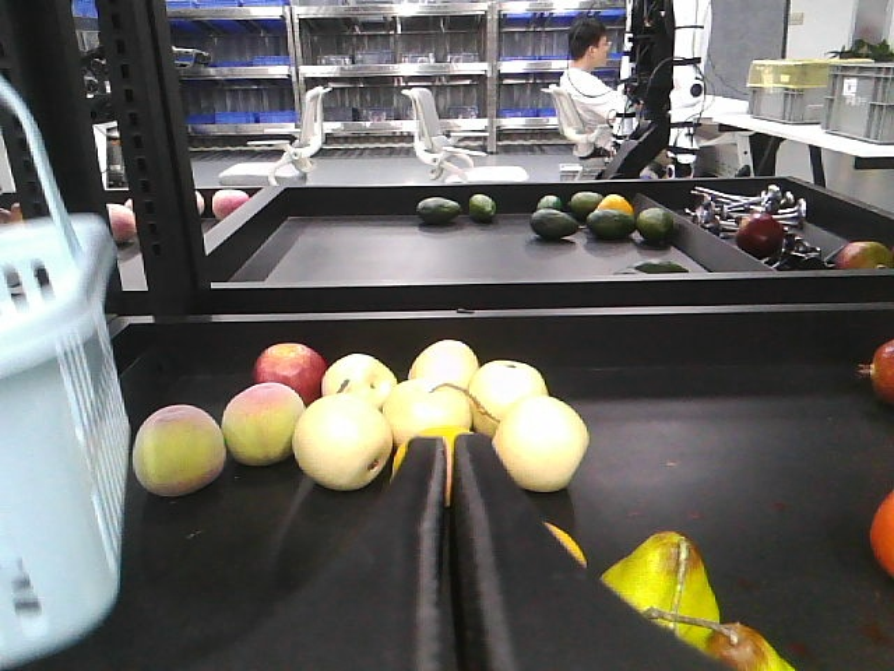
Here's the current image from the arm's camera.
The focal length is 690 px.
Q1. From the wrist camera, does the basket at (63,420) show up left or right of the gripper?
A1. Left.

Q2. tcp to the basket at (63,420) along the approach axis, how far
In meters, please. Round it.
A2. 0.20 m.

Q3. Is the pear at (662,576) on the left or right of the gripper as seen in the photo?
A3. Right.

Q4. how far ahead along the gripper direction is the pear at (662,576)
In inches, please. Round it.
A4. 8 in.

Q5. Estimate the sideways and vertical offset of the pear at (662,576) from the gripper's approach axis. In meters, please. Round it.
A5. Right by 0.13 m, down by 0.21 m.

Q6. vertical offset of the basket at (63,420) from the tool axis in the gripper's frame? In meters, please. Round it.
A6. Down by 0.10 m.

